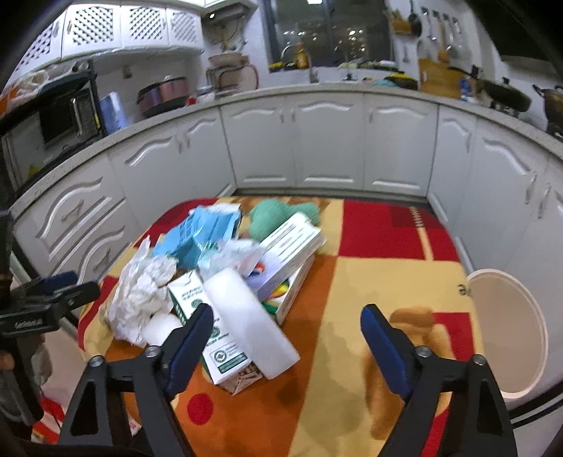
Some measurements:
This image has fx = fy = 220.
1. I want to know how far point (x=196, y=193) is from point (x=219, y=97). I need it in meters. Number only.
1.026
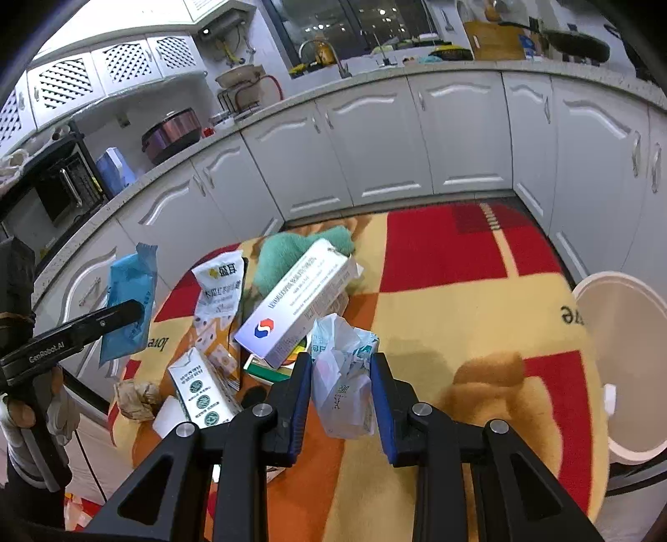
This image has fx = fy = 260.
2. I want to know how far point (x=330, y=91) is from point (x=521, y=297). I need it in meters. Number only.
1.225
